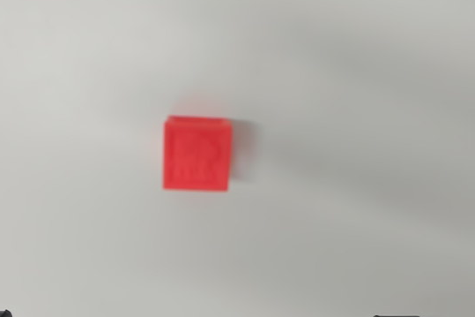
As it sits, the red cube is fifty-two millimetres tall.
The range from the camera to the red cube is three hundred fifty-nine millimetres.
